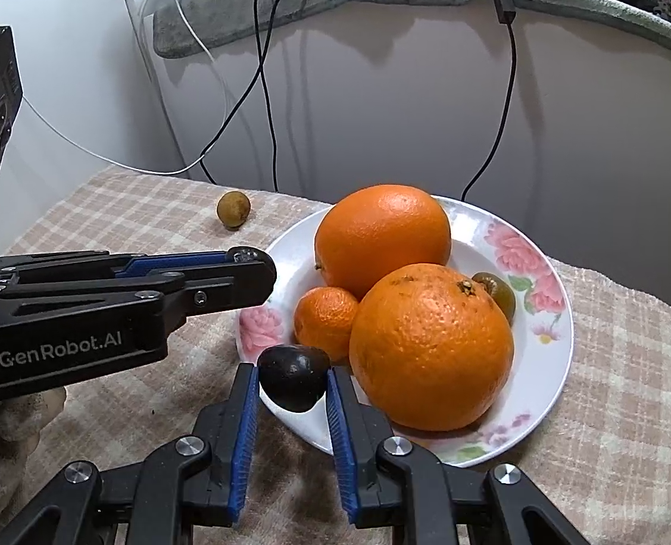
### I'd like to know which is nearer the camera: pixel (152, 262) or pixel (60, 357). Answer in JSON.
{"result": "pixel (60, 357)"}

### I'd like to know which is nearer the camera: pixel (65, 135) or pixel (567, 419). Answer in JSON.
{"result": "pixel (567, 419)"}

### I'd like to know which is nearer the camera: pixel (336, 232) or pixel (229, 152). Answer in JSON.
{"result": "pixel (336, 232)"}

### For this image, determine the depth of pixel (212, 359). [mm] Answer in JSON.
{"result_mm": 205}

### Q: distance between pixel (60, 357) and pixel (65, 135), in mm? Answer in JSON.
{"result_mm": 467}

### What's the straight distance from pixel (336, 232) over to pixel (229, 152), in mm? Answer in JSON.
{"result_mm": 405}

